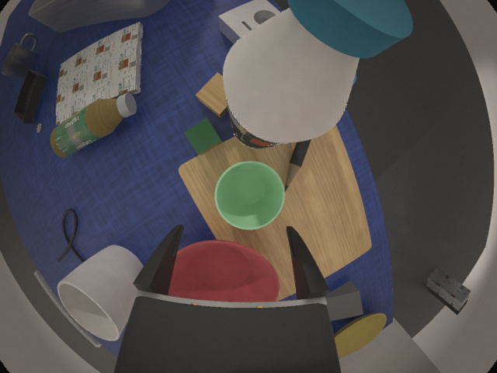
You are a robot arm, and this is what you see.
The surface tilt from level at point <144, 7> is 90°.
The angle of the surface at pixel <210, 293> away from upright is 35°.
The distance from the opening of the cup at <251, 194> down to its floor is 0.051 m.
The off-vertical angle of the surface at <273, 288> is 25°.
